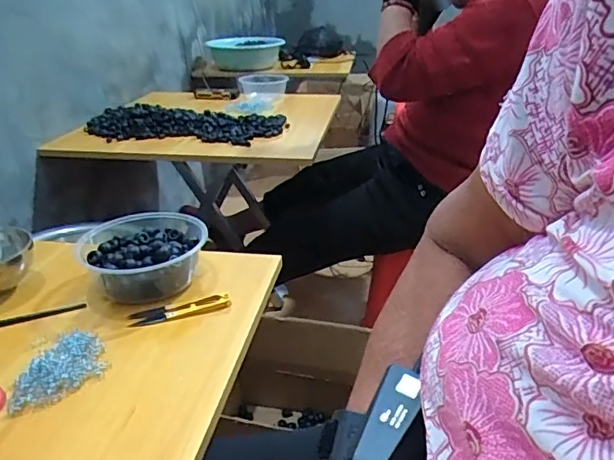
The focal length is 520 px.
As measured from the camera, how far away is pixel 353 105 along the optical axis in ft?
8.092

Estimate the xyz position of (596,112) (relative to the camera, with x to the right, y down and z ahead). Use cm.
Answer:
(10.9, -4.4, 19.6)

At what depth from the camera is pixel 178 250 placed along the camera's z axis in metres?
0.572

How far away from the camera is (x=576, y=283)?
18.7 centimetres

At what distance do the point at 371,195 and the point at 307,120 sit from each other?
270 millimetres

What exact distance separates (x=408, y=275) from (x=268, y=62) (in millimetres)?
1656

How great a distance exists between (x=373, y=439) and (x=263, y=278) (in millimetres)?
371

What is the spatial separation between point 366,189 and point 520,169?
916 millimetres

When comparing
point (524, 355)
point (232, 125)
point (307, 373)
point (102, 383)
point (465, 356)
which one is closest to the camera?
point (524, 355)

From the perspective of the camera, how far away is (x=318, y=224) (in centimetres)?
118.2

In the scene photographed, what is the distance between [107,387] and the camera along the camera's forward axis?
457 mm

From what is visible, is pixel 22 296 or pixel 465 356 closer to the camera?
pixel 465 356

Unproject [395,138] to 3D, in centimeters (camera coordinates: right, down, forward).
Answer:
(19.8, -20.6, 116.1)

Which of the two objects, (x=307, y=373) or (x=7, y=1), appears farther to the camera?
(x=307, y=373)

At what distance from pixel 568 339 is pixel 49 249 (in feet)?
2.138

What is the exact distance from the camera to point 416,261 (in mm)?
356

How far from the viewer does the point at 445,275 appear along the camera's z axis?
0.335 meters

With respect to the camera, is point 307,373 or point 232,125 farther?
point 232,125

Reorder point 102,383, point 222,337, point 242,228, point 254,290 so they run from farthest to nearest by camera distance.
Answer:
1. point 242,228
2. point 254,290
3. point 222,337
4. point 102,383

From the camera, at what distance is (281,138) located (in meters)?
1.162

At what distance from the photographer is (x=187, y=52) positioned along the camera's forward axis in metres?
1.778

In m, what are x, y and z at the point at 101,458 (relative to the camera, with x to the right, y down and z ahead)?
(-0.155, 0.173, 0.391)
